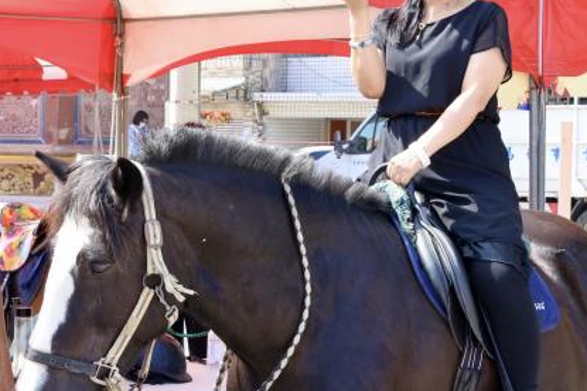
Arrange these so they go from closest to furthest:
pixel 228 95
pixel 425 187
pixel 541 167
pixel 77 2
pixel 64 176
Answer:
pixel 64 176 < pixel 425 187 < pixel 541 167 < pixel 77 2 < pixel 228 95

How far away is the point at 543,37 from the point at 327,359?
2.70 meters

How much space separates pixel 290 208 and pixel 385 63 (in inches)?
24.1

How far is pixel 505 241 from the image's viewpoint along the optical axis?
9.64 feet

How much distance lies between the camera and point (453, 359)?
2842 millimetres

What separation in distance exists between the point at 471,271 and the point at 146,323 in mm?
975

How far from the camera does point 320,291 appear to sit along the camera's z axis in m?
2.67

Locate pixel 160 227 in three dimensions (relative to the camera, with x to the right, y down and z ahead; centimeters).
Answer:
(-31, 7, 242)

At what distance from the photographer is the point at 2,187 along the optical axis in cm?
1891

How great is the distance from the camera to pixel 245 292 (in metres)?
2.61

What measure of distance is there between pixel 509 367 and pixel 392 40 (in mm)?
998

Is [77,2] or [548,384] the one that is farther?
[77,2]

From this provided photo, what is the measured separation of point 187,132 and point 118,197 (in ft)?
1.20

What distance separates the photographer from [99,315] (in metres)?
2.33

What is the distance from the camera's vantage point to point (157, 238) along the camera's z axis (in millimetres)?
2386

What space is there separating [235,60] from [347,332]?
2522 cm

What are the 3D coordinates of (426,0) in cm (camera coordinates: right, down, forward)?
(39, -57, 306)

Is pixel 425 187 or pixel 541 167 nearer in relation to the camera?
pixel 425 187

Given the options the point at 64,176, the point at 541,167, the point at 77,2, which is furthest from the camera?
the point at 77,2

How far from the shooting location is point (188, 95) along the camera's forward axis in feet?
32.9

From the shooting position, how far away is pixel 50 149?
1859 centimetres

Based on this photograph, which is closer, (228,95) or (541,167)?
(541,167)

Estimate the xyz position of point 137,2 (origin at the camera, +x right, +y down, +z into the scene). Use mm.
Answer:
(-1013, -1258, 6845)
